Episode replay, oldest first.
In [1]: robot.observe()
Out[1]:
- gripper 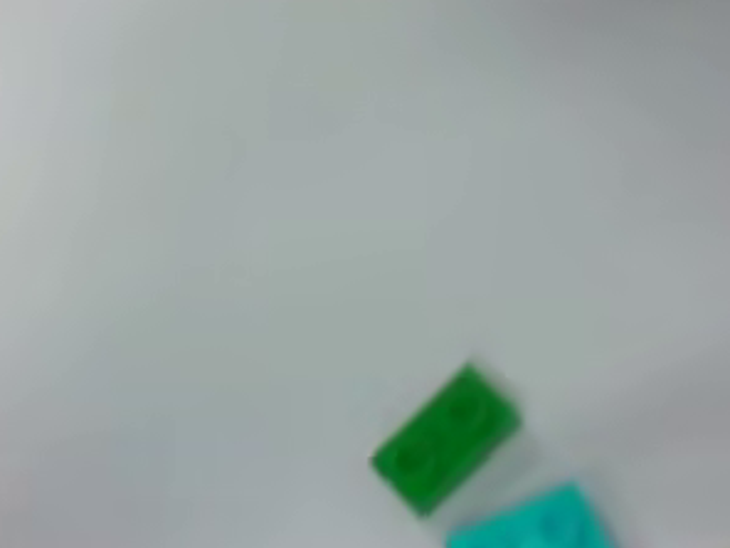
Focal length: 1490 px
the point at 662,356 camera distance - 334 mm
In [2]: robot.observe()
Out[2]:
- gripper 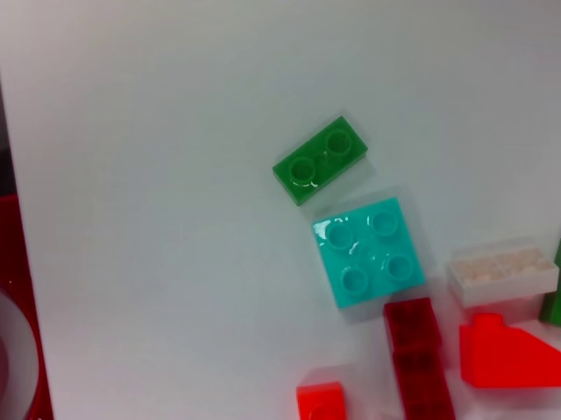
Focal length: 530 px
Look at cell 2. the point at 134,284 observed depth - 192 mm
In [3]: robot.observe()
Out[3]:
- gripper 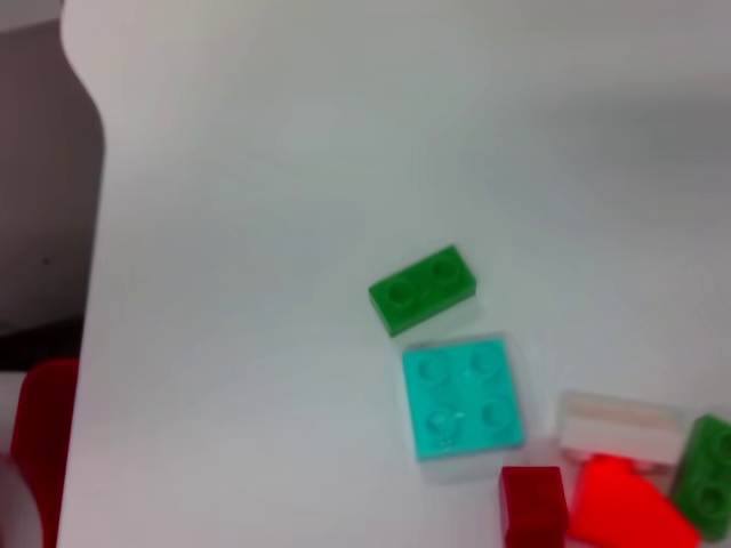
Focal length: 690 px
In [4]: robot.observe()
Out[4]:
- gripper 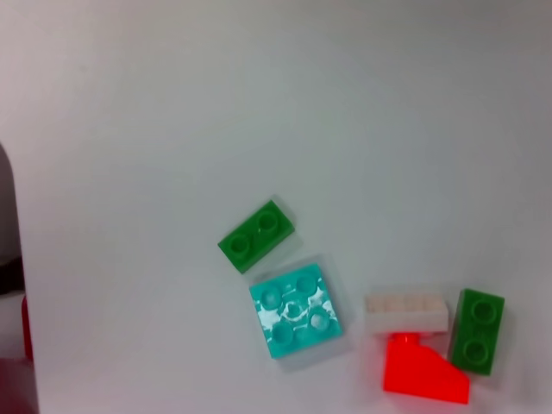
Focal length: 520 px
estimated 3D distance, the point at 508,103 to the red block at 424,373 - 126 mm
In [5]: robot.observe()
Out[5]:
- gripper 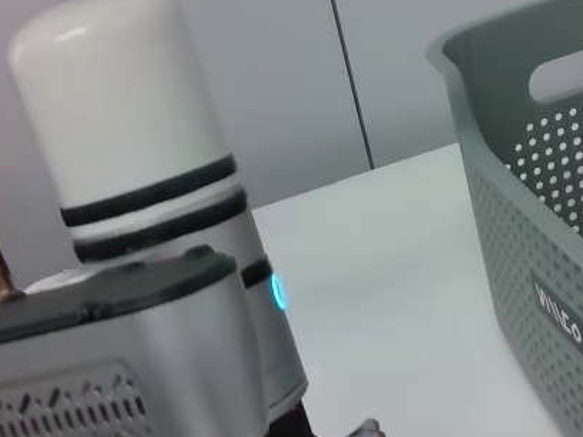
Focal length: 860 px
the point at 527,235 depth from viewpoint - 408 mm
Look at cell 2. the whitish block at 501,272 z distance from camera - 178 mm
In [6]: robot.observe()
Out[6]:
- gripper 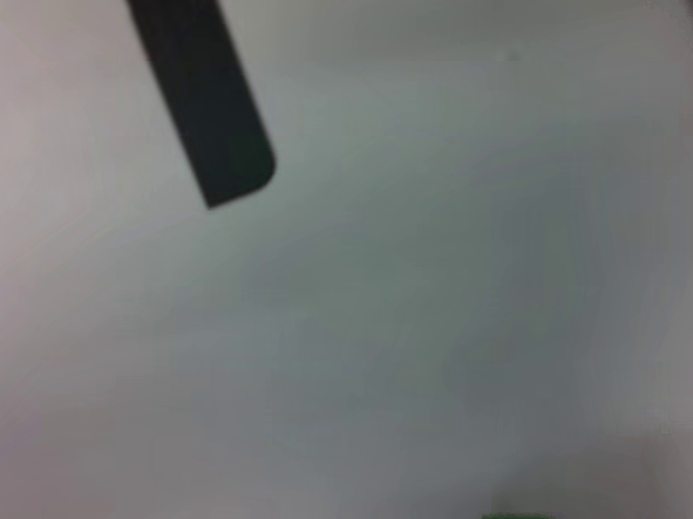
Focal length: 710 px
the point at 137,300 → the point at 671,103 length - 183 mm
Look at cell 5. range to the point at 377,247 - 700 mm
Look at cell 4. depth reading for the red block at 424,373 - 202 mm
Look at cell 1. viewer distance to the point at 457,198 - 360 mm
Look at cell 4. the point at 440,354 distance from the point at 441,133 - 97 mm
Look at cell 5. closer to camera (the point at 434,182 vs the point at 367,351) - the point at 367,351
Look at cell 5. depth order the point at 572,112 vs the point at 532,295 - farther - the point at 572,112
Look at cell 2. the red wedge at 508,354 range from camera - 174 mm
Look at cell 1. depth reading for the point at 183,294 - 365 mm
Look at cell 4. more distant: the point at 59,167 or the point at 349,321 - the point at 59,167
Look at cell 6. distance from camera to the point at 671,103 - 233 mm
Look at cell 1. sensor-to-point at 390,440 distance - 329 mm
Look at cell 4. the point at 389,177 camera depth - 236 mm
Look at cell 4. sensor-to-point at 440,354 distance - 214 mm
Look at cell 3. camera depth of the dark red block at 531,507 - 180 mm
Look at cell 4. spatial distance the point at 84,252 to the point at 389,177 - 144 mm
